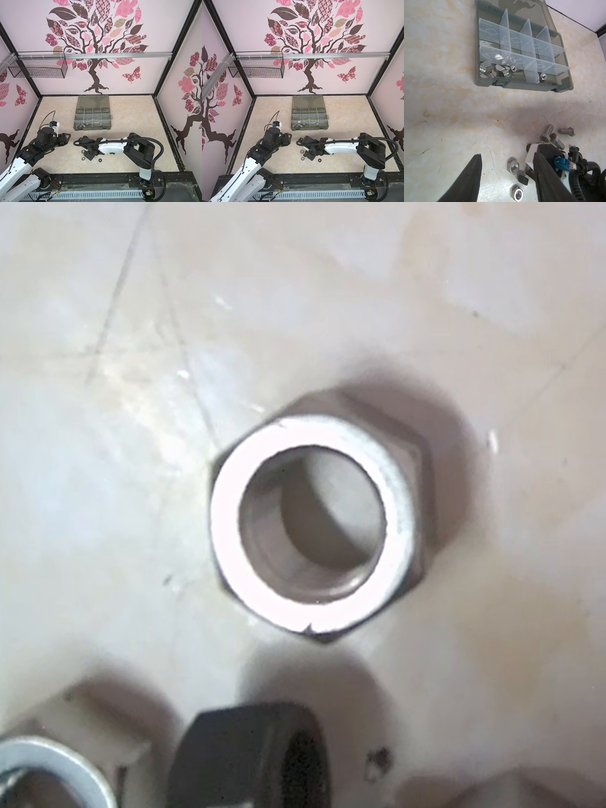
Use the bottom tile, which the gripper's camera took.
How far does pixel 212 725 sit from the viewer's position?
0.314 feet

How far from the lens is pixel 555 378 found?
0.286 feet

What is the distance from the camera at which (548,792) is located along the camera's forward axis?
96mm

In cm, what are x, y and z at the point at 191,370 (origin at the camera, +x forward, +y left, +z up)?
(10.1, 1.3, 1.6)

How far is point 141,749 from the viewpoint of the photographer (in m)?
0.108

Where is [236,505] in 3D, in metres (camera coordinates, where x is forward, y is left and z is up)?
(0.089, 0.006, 0.000)

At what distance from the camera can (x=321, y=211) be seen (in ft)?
0.303

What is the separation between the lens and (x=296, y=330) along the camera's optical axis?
0.315ft

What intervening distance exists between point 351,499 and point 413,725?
0.094 feet

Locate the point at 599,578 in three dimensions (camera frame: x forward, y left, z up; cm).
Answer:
(9.0, -3.7, -0.9)

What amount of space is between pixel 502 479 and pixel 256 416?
0.032 metres

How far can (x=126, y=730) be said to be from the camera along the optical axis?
110 millimetres

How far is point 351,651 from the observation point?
101 millimetres

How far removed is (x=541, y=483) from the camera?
90 mm

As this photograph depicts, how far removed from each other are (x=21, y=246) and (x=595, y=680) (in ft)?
0.290

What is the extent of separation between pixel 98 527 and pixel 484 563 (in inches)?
1.95
